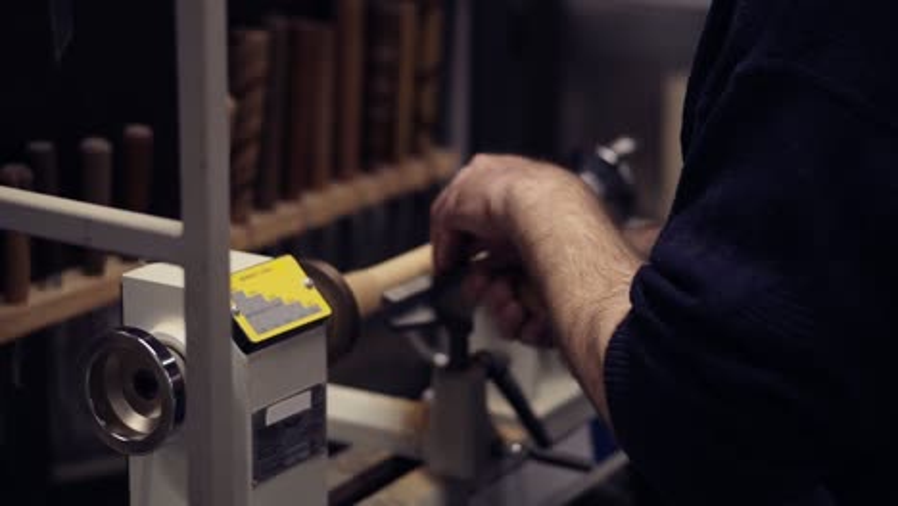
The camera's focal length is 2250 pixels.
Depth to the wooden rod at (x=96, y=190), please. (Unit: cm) 290 cm
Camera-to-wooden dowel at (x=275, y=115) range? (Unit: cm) 328 cm
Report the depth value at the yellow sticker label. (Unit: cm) 223 cm
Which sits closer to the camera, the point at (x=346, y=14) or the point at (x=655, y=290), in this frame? the point at (x=655, y=290)
